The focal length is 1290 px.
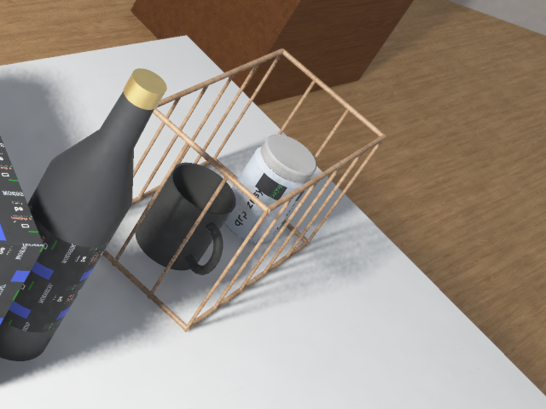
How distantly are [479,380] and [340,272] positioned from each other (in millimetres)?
202

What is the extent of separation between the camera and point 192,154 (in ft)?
5.006

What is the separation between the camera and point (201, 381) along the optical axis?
4.092 ft

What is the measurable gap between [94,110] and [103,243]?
442 mm

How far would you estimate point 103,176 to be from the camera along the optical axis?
1035 mm

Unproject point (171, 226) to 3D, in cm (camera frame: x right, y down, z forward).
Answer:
(-10.4, 2.2, 131.9)

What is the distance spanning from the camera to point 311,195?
5.222 ft

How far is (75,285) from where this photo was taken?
110.2 cm

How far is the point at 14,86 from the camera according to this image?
1447 millimetres

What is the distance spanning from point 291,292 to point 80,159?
1.462ft

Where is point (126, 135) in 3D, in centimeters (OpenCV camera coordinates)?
(-11.6, -5.5, 102.2)

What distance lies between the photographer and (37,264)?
1077 millimetres

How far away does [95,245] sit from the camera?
1072 mm

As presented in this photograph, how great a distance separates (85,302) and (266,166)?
27.0cm

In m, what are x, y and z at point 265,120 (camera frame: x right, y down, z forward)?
(-0.009, -0.109, 1.669)

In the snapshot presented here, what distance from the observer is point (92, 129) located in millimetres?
1461

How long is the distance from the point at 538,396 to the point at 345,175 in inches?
14.64
